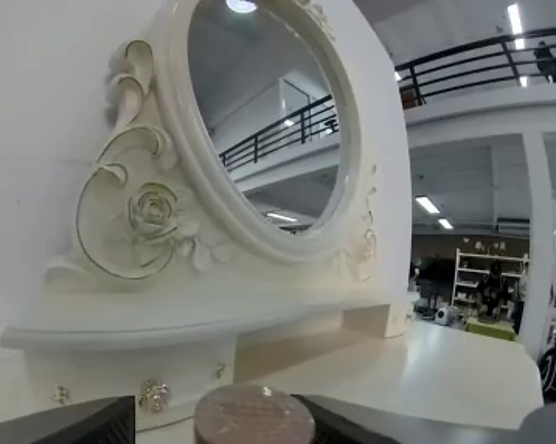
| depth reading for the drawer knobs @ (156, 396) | 12.2 cm |
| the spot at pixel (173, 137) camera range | 27.3 cm |
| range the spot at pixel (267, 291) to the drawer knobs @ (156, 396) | 25.8 cm |
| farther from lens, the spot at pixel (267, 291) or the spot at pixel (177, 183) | the spot at pixel (267, 291) |
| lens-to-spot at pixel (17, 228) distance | 15.7 cm |
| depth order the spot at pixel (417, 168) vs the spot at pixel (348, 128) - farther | the spot at pixel (417, 168) |
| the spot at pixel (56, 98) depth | 20.5 cm |
